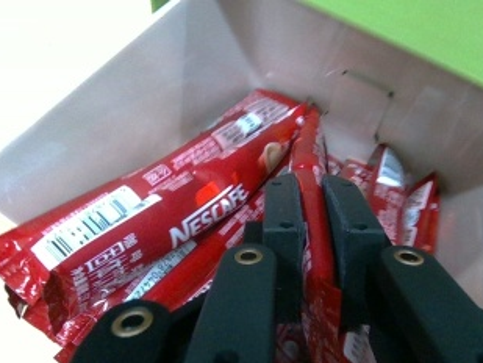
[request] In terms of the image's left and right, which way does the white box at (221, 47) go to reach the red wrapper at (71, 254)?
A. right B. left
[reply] B. left
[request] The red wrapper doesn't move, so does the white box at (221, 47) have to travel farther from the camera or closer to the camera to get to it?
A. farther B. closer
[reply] B. closer
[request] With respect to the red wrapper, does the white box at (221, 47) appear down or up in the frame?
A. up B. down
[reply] A. up
